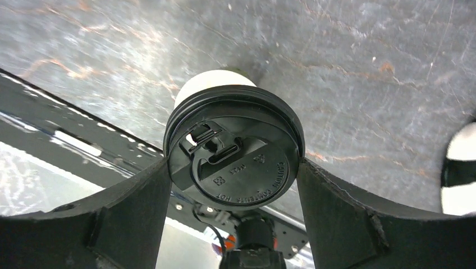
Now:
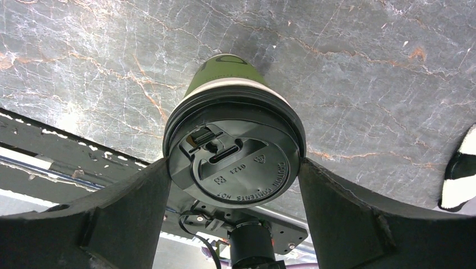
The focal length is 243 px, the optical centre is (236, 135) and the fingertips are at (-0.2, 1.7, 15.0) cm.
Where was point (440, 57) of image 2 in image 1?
[407, 70]
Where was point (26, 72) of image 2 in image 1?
[95, 80]
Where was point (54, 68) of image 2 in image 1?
[113, 77]
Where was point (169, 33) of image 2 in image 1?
[191, 53]
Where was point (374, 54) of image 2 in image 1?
[349, 67]
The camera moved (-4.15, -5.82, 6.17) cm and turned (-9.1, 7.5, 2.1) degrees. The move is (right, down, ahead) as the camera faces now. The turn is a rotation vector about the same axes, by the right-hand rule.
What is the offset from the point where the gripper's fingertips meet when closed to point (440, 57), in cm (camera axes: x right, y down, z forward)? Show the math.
Match in image 1: (407, 70)
Lens distortion: small
Without the rotation = (407, 70) rotated by (9.1, -7.5, -2.1) degrees = (368, 28)
Disparity in x = 368 - 440 = -72 px
Pixels from centre = 368 - 236 = 132 px
Depth = (focal length × move right - pixels from centre × move ahead) / disparity = (243 × (-4.15) - 132 × 6.17) / (-72) = (-1008.45 - 814.44) / (-72) = -1822.89 / (-72) = 25.3 cm
Right of the camera ≈ 21.4 cm
Down from the camera ≈ -8.2 cm
From the fingertips = (right, down, depth) - fingertips = (21.4, -8.2, 25.3) - (-0.2, 1.7, 15.0) = (21.6, -9.9, 10.3) cm
Between the fingers? no
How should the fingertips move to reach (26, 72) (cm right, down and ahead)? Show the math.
Match in image 1: (95, 80)
Lens distortion: small
Without the rotation = (95, 80) rotated by (9.1, -7.5, -2.1) degrees = (36, 37)
Disparity in y = 37 - 72 = -35 px
Pixels from centre = 37 - 135 = -98 px
Depth = (focal length × move down - pixels from centre × move ahead) / disparity = (243 × (-5.82) - (-98) × 6.17) / (-35) = (-1414.26 - (-604.66)) / (-35) = -809.6 / (-35) = 23.1 cm
Right of the camera ≈ -20.2 cm
Down from the camera ≈ -6.0 cm
From the fingertips = (right, down, depth) - fingertips = (-20.2, -6.0, 23.1) - (-0.2, 1.7, 15.0) = (-20.0, -7.7, 8.1) cm
Between the fingers? no
